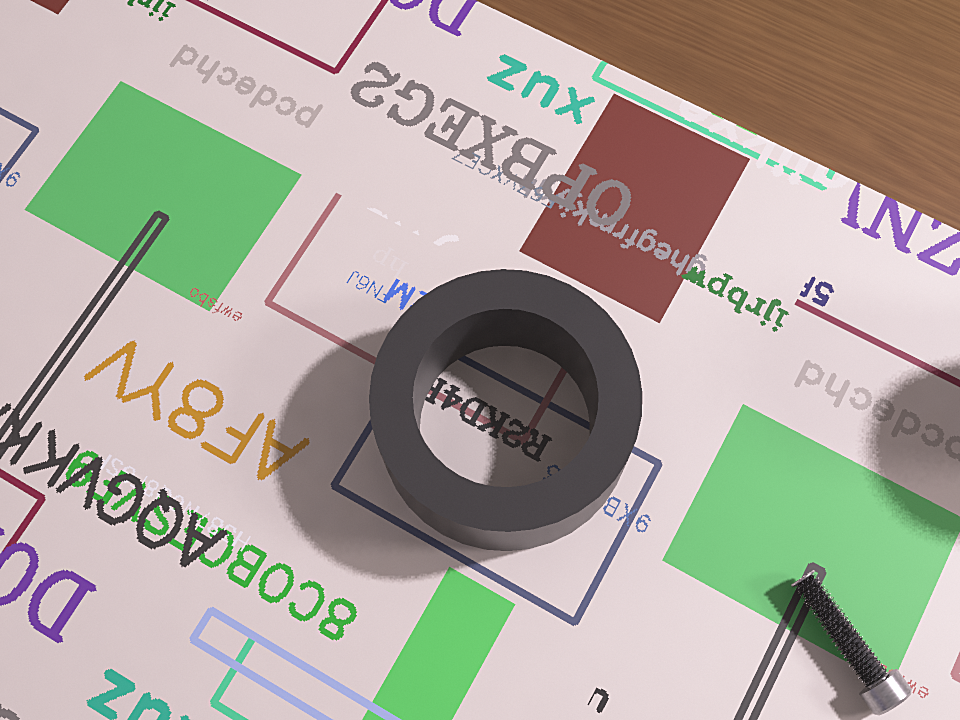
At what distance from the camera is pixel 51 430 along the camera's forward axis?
0.531 meters

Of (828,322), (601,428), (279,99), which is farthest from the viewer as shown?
(279,99)

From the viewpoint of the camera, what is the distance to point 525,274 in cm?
49.9

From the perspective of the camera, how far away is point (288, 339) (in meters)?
0.543

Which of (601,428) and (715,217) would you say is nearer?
(601,428)

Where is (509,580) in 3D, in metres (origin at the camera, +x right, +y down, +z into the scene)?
(0.013, 0.095, 0.507)

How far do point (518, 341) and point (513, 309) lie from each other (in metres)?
0.040

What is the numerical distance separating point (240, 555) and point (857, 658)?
26.2 centimetres

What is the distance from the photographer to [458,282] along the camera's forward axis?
499 millimetres

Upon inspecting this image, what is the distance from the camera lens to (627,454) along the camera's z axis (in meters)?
0.475

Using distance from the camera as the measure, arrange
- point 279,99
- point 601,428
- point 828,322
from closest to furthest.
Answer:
1. point 601,428
2. point 828,322
3. point 279,99

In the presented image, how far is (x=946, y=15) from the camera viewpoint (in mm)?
1584

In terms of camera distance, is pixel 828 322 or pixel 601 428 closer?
pixel 601 428

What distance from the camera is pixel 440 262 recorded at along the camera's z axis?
55.4 centimetres

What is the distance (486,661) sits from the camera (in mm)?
497

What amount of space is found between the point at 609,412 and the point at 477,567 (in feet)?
0.300

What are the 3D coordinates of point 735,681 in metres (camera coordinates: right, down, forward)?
(0.107, 0.134, 0.493)

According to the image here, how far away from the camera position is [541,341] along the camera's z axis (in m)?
0.523

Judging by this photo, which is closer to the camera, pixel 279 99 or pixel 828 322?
pixel 828 322

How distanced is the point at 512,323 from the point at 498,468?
0.213ft

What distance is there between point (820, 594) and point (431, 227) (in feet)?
0.786

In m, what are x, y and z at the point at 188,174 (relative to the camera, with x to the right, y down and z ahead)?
(-0.141, -0.089, 0.570)

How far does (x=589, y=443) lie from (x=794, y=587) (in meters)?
0.110
